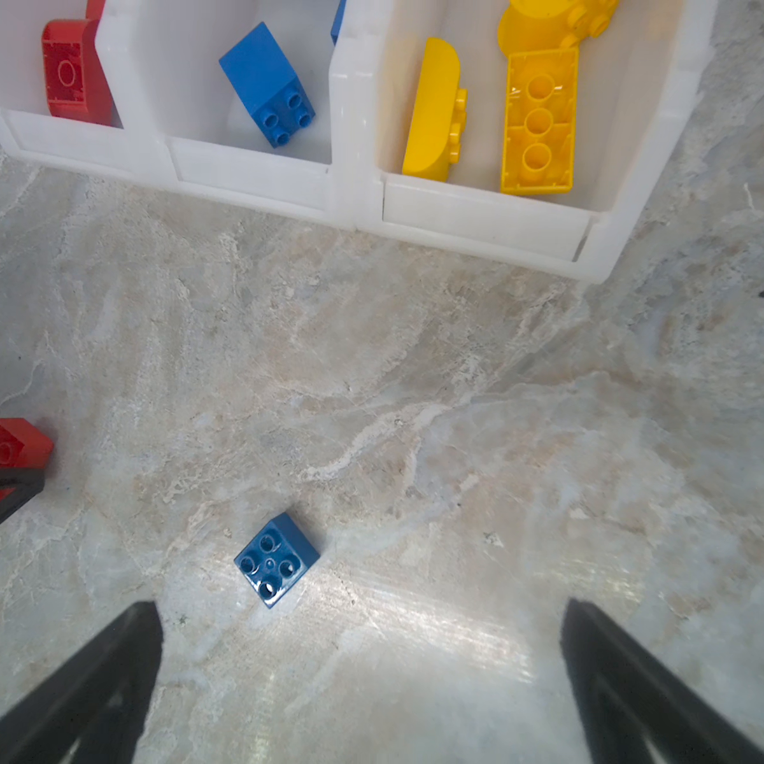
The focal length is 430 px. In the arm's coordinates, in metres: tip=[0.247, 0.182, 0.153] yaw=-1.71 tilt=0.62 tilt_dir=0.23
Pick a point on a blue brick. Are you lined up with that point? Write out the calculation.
Blue brick: at (260, 72)
Going straight down, the gripper lands at: (423, 509)
Gap right in the picture ≈ -0.079 m
Gap up in the picture ≈ 0.219 m
Picture right, in the arm's axes = (cos(yaw), sin(yaw)) = (cos(-1.71), sin(-1.71)) = (-0.139, -0.990)
Picture up, in the arm's axes = (-sin(yaw), cos(yaw)) = (0.990, -0.139)
Move = gap right × picture right + gap up × picture up = -0.079 × (-0.139, -0.990) + 0.219 × (0.990, -0.139) = (0.228, 0.048) m
Target = tip + move = (0.247, 0.182) + (0.228, 0.048) = (0.475, 0.230) m
Distance to move = √(0.228² + 0.048²) = 0.233 m
Lined up (within 0.02 m)? 0.233 ≥ 0.02, so no
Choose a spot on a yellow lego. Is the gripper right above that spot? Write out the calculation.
Yellow lego: at (540, 91)
Going straight down, the gripper lands at: (423, 509)
Gap right in the picture ≈ 0.064 m
Gap up in the picture ≈ 0.195 m
Picture right, in the arm's axes = (cos(yaw), sin(yaw)) = (cos(-1.71), sin(-1.71)) = (-0.139, -0.990)
Picture up, in the arm's axes = (-sin(yaw), cos(yaw)) = (0.990, -0.139)
Move = gap right × picture right + gap up × picture up = 0.064 × (-0.139, -0.990) + 0.195 × (0.990, -0.139) = (0.184, -0.090) m
Target = tip + move = (0.247, 0.182) + (0.184, -0.090) = (0.431, 0.092) m
Distance to move = √(0.184² + (-0.090)²) = 0.205 m
Lined up (within 0.02 m)? 0.205 ≥ 0.02, so no
